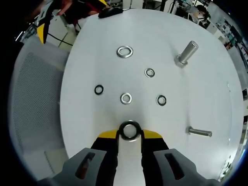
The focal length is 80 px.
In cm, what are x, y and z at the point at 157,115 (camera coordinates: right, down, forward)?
(4.9, 3.4, 12.6)

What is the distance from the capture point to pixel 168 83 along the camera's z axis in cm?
13.8

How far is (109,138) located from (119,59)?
140 mm

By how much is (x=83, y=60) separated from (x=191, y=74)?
0.25 meters

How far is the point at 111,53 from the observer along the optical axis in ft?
0.52

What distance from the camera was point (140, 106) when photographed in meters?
0.13

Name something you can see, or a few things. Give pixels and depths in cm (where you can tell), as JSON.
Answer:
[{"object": "thin small bolt", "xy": [200, 132]}, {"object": "large steel washer", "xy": [129, 129], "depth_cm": 12.2}, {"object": "large upright bolt", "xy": [186, 52], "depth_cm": 11.1}]

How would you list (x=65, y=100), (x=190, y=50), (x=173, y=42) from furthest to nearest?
(x=173, y=42) > (x=65, y=100) > (x=190, y=50)

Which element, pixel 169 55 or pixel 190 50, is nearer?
pixel 190 50

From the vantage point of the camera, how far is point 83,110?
0.13m

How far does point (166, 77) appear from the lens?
0.14 metres

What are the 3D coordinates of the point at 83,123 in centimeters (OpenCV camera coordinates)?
(-7.7, 5.1, 12.6)

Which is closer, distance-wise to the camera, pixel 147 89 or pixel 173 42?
pixel 147 89

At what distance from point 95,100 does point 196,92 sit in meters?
0.20

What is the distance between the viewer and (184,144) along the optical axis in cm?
10.9

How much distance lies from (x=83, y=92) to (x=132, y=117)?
101 millimetres

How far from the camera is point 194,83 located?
0.448ft

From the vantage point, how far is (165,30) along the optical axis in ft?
0.59
